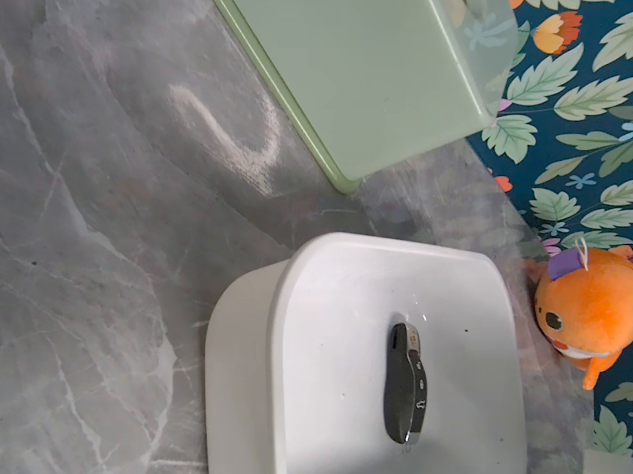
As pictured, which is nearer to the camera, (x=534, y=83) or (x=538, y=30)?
(x=538, y=30)

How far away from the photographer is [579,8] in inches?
16.60

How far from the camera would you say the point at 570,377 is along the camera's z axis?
2.154ft

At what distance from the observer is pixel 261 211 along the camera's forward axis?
0.256 m

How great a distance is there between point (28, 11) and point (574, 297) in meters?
0.547

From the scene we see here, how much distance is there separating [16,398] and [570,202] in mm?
645

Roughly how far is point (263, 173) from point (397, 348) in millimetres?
145

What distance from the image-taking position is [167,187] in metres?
0.208

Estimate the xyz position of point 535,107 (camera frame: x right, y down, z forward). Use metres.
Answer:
(0.216, -0.122, 0.508)

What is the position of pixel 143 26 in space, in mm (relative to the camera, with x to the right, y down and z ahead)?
(-88, -98, 214)

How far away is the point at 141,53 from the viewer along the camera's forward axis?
8.27 inches

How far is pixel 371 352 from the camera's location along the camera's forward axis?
303 mm

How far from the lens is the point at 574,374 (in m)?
0.671

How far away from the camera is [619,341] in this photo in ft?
1.703

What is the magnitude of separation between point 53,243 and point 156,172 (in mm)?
60

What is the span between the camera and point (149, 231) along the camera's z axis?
19.7cm

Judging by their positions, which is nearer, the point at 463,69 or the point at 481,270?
the point at 463,69

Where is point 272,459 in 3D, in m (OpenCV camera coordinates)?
(-0.016, 0.075, 0.151)

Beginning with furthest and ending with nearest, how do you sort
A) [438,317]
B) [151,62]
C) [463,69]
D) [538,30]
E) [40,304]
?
[538,30] → [438,317] → [463,69] → [151,62] → [40,304]

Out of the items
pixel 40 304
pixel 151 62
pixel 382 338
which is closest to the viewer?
pixel 40 304

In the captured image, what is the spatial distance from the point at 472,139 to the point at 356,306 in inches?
12.94

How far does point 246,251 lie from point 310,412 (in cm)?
9.8

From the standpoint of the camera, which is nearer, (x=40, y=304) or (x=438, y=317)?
(x=40, y=304)
